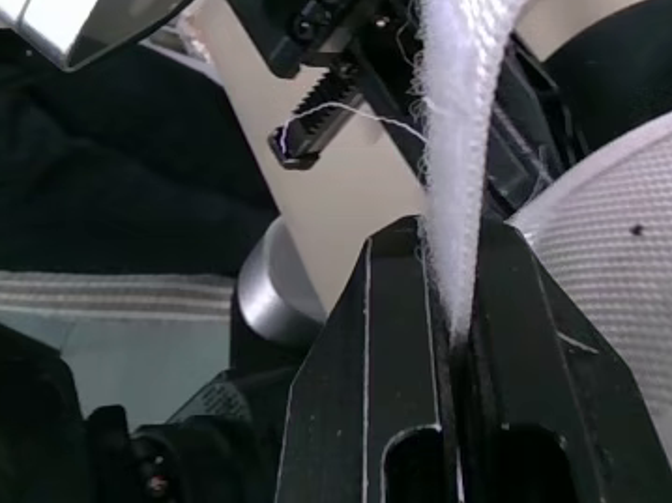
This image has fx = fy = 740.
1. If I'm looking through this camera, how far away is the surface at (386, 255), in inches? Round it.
Roughly 3 in.
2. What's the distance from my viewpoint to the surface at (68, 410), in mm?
Roughly 292 mm.
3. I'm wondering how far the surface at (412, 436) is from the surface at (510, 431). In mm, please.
Roughly 8 mm.
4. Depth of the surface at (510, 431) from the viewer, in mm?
Roughly 61 mm.
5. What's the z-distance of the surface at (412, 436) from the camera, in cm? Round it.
Roughly 6 cm.
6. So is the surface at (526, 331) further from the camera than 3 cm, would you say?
Yep.
